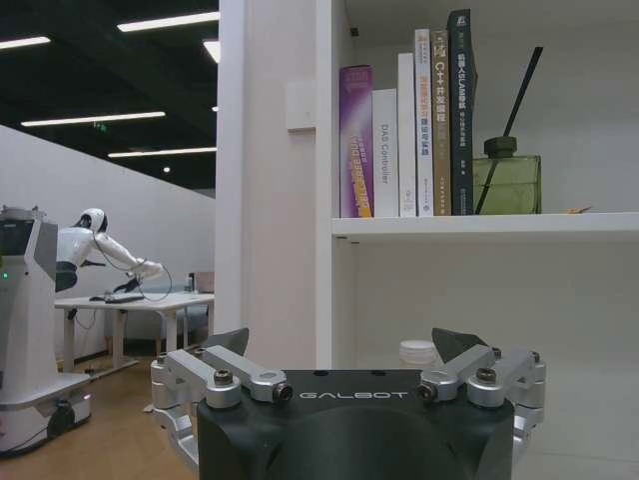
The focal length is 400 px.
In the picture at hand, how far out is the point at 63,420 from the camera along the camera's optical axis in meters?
2.284

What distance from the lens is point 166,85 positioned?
5380mm

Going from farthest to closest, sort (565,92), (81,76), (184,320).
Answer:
(81,76) → (184,320) → (565,92)

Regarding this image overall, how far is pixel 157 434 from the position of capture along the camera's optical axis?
229.0cm

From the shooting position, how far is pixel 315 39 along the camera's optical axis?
0.714 meters

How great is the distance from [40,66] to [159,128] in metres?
1.811

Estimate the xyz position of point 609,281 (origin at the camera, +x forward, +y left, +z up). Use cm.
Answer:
(59.4, -44.2, -5.6)

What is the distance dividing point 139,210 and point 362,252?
14.977 ft

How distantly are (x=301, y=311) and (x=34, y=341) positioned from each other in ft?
7.080

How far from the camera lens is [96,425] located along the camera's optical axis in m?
2.443

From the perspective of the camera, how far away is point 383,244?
65.4cm

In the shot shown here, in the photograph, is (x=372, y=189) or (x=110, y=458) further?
(x=110, y=458)

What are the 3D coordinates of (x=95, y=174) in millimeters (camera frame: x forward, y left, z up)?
(4117, 2370, 743)

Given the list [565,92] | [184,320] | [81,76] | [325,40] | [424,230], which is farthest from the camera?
[81,76]

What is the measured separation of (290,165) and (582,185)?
47.8 cm

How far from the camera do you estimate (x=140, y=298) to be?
311.6cm

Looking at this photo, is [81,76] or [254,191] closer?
[254,191]

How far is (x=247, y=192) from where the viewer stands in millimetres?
726

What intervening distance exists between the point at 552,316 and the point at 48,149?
4298 millimetres

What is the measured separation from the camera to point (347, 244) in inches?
22.30

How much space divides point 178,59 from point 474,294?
5.869 meters

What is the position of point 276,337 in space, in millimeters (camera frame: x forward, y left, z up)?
(707, 79, -166)
